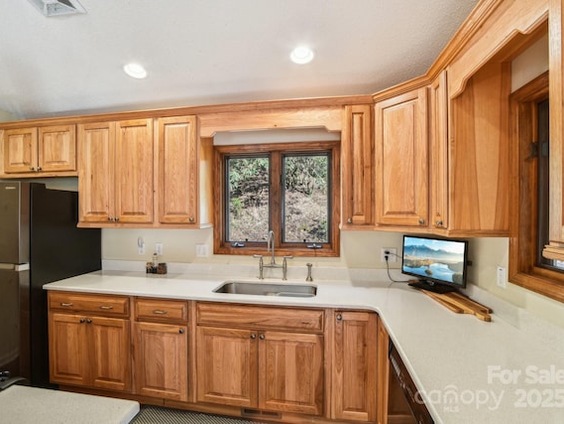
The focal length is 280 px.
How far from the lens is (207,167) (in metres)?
2.48

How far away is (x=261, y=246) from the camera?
261cm

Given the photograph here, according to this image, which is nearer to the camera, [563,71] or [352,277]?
[563,71]

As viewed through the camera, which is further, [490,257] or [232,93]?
[232,93]

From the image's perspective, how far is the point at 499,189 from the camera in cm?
152

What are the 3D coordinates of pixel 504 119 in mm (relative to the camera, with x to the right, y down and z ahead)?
(1142, -476, 1511)

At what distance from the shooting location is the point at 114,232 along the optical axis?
2.74 meters

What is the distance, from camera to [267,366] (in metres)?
1.89

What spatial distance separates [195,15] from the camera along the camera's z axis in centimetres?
164

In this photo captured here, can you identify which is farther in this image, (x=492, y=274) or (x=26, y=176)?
(x=26, y=176)

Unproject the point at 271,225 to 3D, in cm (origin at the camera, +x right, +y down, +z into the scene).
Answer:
(-10, 13, 258)

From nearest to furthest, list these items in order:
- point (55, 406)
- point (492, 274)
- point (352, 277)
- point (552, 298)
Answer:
point (55, 406)
point (552, 298)
point (492, 274)
point (352, 277)

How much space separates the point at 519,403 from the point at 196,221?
2029 mm

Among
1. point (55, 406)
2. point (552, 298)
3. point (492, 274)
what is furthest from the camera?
point (492, 274)

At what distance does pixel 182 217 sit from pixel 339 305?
136cm

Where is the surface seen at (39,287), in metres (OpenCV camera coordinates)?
(-1.85, 0.57, 2.11)

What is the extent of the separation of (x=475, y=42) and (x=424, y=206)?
0.85m

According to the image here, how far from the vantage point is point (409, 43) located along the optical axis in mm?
1772

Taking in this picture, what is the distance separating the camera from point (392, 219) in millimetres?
1927

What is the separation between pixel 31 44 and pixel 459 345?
10.1 ft

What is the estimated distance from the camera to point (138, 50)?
1889mm

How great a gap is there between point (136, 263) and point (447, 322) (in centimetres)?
255

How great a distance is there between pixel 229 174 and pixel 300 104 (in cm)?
95
